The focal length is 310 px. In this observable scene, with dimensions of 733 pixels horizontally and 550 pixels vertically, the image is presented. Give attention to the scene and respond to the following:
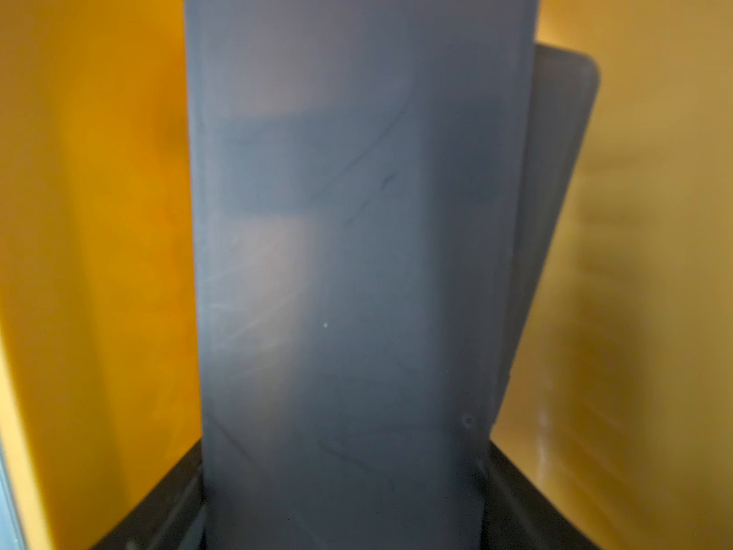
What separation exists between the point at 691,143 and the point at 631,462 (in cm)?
8.6

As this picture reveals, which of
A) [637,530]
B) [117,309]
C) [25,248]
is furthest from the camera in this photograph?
[637,530]

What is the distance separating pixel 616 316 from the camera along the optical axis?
0.103 meters

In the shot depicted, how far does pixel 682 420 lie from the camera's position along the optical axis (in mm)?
87

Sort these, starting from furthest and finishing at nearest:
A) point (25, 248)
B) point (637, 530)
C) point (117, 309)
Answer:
point (637, 530)
point (117, 309)
point (25, 248)

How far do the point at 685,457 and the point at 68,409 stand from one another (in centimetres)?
15.4

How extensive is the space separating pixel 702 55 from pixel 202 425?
0.135 meters

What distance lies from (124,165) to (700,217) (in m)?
0.150

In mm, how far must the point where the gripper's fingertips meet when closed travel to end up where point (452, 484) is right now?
36

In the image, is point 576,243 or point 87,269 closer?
point 87,269

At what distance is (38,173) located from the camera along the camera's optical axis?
2.44 inches

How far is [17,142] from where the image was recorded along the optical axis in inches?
2.28

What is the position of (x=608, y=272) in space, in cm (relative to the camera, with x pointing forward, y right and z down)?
(10.4, 7.6, -0.1)

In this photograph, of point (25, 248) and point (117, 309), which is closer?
point (25, 248)

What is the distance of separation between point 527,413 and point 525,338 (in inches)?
1.19

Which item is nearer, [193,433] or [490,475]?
[490,475]

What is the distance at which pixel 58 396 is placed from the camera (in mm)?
65

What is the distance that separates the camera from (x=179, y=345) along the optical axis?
0.343ft

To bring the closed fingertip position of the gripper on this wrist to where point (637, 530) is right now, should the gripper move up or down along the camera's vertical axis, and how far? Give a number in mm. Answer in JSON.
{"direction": "down", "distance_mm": 24}

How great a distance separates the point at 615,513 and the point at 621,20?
13.9 centimetres

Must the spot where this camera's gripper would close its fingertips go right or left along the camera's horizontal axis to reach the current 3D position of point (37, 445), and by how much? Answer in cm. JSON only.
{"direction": "left", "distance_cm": 6.4}

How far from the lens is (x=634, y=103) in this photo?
89 millimetres

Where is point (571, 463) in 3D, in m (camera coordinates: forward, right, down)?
(0.125, 0.077, 0.067)

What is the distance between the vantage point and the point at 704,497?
8.4cm

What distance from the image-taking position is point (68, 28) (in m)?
0.063

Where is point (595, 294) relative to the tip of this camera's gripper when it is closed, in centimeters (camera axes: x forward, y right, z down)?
(1.3, 8.3, -4.3)

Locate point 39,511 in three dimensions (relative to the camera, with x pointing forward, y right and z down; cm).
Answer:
(6.2, -7.1, 4.8)
